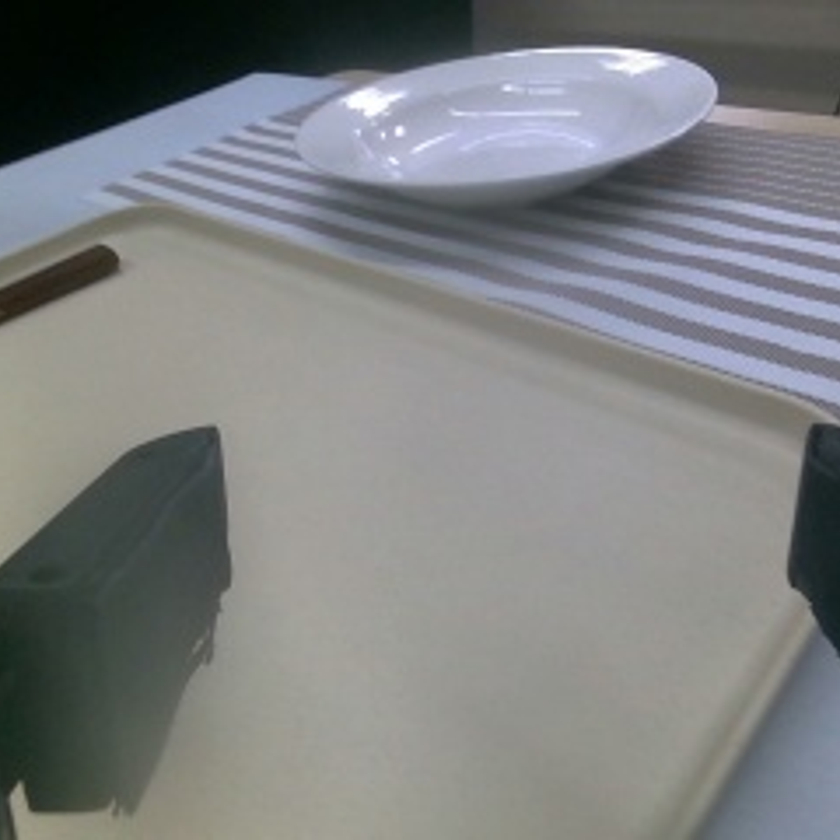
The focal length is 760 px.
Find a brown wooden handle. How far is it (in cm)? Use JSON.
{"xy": [92, 264], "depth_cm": 35.5}
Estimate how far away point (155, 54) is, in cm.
88.0
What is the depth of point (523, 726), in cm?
15.5
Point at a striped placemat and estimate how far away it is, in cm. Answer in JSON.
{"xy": [771, 253], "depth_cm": 30.2}
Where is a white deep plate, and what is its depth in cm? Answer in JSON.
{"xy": [491, 131], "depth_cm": 44.5}
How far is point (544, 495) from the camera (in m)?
0.208
